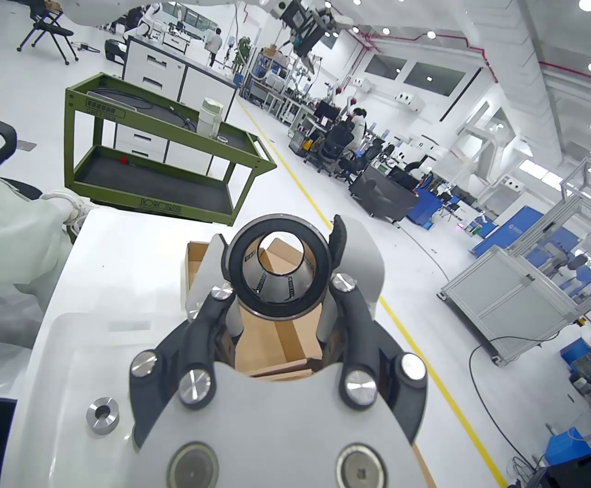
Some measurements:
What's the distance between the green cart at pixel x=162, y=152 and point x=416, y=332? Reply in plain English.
About 260 centimetres, straight-line.
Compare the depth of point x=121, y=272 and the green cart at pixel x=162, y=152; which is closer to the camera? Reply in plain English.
It's point x=121, y=272.
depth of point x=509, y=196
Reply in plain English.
Roughly 670 centimetres.
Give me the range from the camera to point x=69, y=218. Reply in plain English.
58 centimetres.
